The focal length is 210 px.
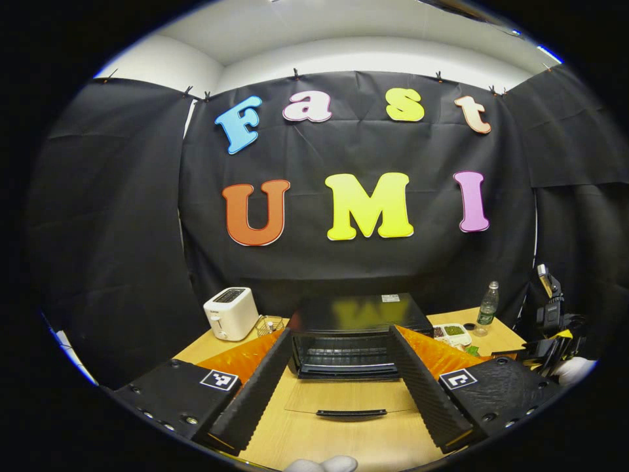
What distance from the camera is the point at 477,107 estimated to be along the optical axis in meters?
0.606

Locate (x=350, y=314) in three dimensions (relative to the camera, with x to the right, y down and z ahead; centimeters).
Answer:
(8.1, 21.0, 45.1)

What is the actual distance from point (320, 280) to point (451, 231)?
1.841 ft

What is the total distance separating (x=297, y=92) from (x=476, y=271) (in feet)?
4.072

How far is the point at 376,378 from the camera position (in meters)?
0.376

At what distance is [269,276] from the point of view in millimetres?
814

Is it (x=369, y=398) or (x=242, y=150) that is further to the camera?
(x=242, y=150)

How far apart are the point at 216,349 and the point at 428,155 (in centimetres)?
114.7

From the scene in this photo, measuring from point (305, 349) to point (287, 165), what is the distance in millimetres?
743

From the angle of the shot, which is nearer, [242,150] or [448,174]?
[448,174]

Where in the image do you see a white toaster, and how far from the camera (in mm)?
(230, 313), 577 mm

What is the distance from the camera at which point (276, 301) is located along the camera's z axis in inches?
32.26

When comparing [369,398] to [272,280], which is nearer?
[369,398]

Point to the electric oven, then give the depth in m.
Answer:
(350, 334), 0.370 m

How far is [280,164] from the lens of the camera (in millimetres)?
813

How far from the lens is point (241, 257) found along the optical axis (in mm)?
830

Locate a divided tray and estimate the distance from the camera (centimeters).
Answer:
[453, 334], 48.3 centimeters

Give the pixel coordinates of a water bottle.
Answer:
(487, 305)

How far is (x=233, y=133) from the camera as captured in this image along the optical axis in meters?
0.831

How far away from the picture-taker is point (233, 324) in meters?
0.581

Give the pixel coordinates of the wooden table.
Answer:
(377, 439)

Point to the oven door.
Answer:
(351,403)

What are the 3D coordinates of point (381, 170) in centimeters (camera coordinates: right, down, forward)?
(25.7, -29.7, 76.3)
